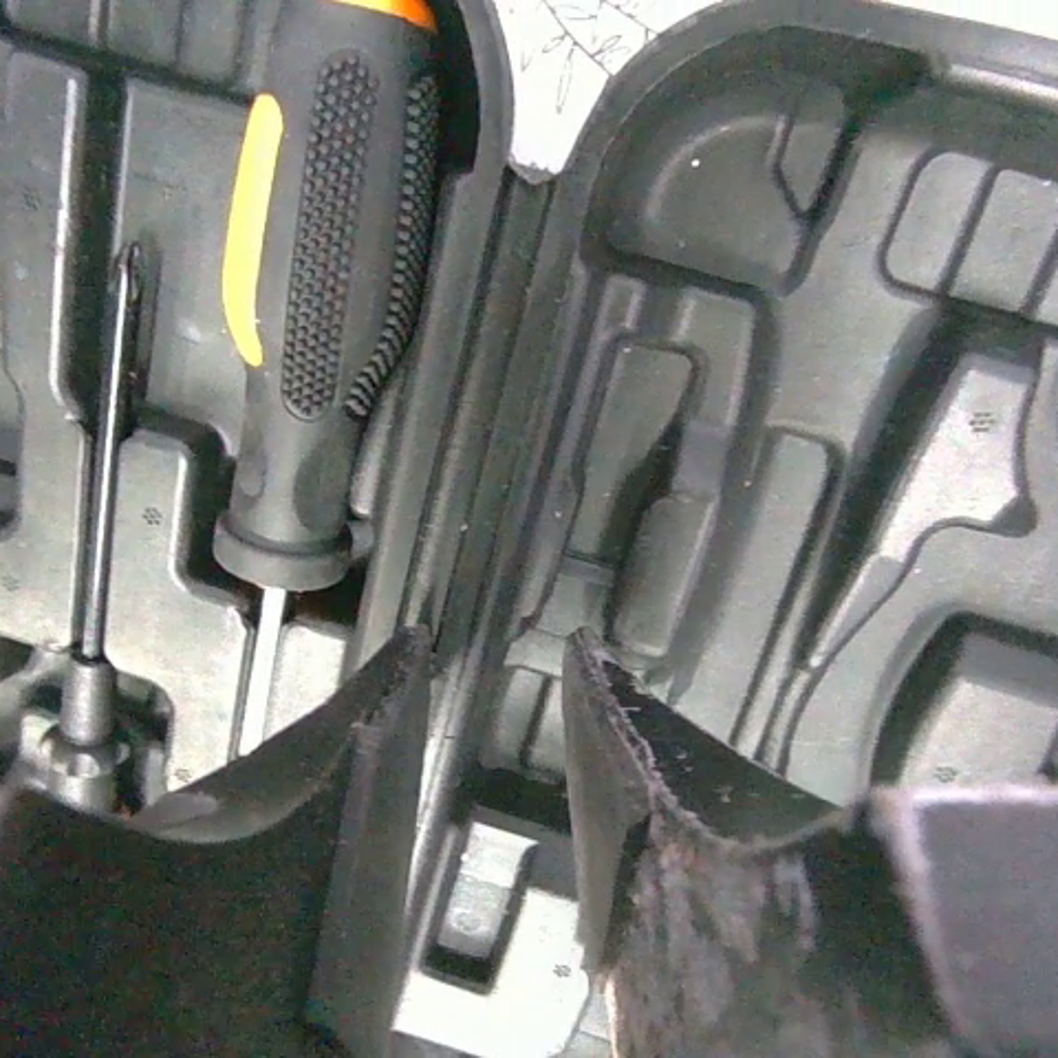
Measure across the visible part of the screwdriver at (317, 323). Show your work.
Actual span ≈ 2.9 cm
Endpoints: (224, 310), (410, 337)
Span in pixels = sqrt((410 - 224)^2 + (337 - 310)^2) = 188 px
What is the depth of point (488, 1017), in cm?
18.6
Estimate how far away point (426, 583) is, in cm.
14.6
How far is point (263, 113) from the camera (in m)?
0.120
